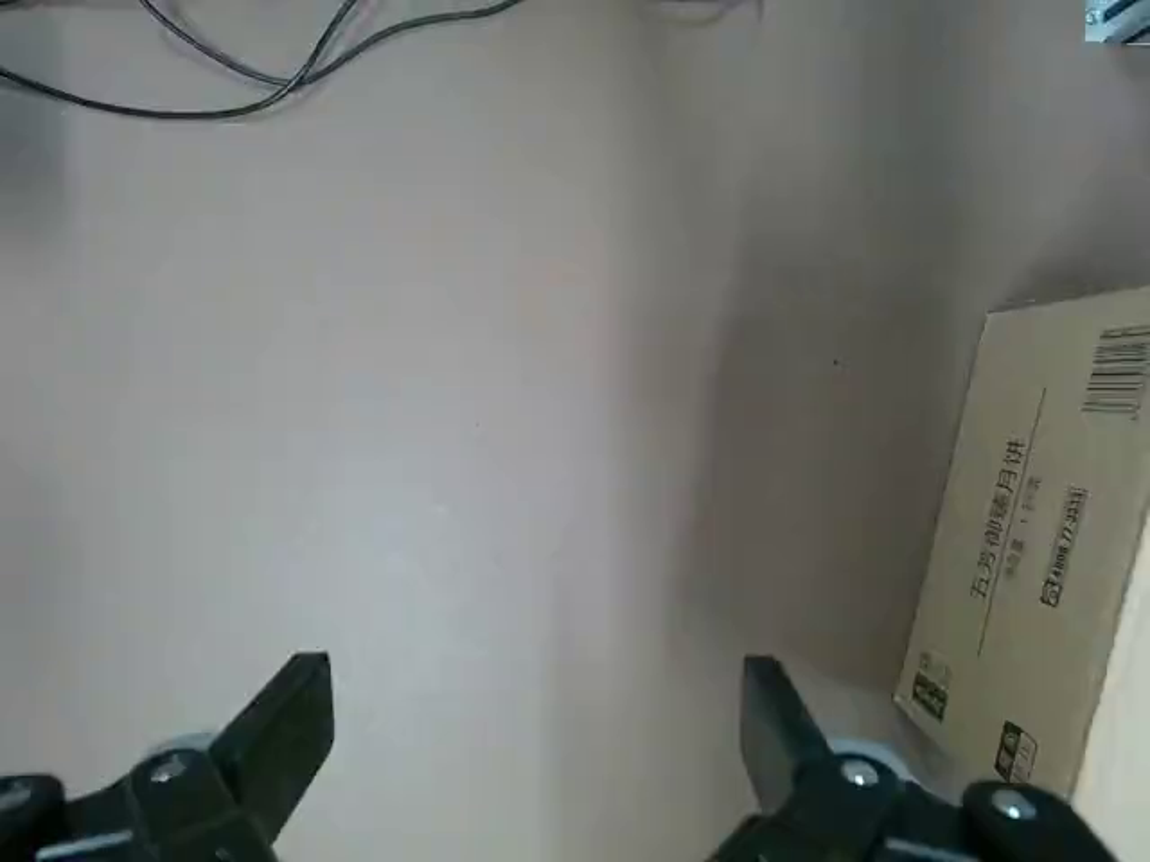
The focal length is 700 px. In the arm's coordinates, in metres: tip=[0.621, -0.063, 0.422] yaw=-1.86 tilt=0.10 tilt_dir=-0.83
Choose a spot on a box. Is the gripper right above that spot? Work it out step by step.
Box: pixel (1025, 677)
Where the gripper would land: (551, 479)
Gap right in the image ≈ 0.306 m
Gap up in the image ≈ -0.118 m
Image right, in the arm's axes = (cos(yaw), sin(yaw)) = (cos(-1.86), sin(-1.86)) = (-0.285, -0.958)
Image up, in the arm's axes = (-sin(yaw), cos(yaw)) = (0.958, -0.285)
Move = gap right · image right + gap up · image up = 0.306 · (-0.285, -0.958) + (-0.118) · (0.958, -0.285) = (-0.200, -0.260) m
Goal = tip + move = (0.621, -0.063) + (-0.200, -0.260) = (0.421, -0.323) m
Length of the move = √((-0.200)² + (-0.260)²) = 0.328 m
Lined up (within 0.02 m)? 0.328 ≥ 0.02, so no
